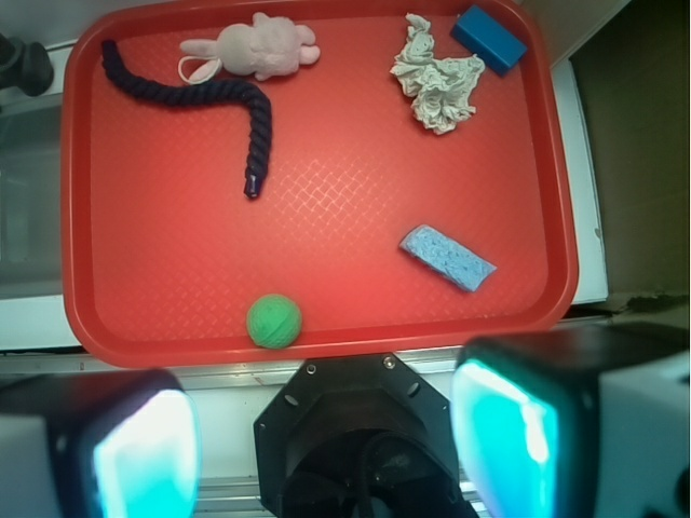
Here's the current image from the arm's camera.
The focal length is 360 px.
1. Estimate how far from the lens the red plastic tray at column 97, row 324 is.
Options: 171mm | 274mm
274mm
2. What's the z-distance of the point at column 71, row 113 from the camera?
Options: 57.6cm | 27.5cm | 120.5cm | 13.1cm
27.5cm
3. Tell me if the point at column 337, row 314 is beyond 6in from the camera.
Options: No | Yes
Yes
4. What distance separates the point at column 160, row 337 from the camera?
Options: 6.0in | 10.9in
10.9in
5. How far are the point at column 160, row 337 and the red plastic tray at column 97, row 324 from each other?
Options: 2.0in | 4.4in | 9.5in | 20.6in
2.0in
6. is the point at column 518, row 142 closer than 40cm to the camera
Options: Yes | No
Yes
